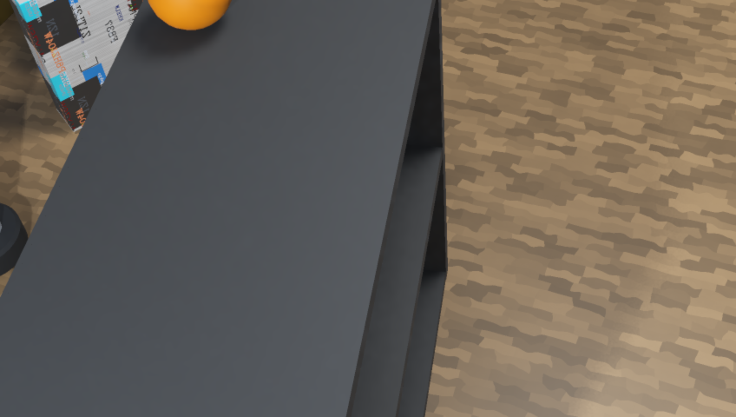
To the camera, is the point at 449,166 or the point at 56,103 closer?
the point at 449,166

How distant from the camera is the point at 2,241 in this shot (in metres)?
1.146

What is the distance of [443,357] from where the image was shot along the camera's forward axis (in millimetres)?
1047

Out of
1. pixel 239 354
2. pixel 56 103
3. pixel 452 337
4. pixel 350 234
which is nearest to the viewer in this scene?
pixel 239 354

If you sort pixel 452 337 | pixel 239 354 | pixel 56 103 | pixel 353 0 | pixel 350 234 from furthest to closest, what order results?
1. pixel 56 103
2. pixel 452 337
3. pixel 353 0
4. pixel 350 234
5. pixel 239 354

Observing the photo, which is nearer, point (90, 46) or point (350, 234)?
point (350, 234)

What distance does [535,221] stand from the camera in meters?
1.152

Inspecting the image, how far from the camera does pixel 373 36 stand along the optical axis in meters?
0.755

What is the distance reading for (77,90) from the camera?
1.263 metres

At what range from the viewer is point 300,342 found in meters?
0.589

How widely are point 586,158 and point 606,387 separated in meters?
0.308

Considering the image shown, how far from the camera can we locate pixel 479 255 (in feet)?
3.697

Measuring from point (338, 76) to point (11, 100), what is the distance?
0.767 meters

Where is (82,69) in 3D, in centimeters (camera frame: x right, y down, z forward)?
(-35.1, -17.1, 124.7)

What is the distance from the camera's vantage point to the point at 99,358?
59.2cm

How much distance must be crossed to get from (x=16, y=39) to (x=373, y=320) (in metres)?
0.845

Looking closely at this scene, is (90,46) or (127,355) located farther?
(90,46)

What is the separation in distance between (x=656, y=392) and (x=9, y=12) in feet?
3.381

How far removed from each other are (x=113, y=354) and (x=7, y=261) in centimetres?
61.4

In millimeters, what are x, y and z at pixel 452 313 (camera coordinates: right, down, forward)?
(90, 111, 1081)

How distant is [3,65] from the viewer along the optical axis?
1.394 metres

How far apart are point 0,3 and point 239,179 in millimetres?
919

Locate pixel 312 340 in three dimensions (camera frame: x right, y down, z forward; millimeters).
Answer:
(-32, 76, 589)
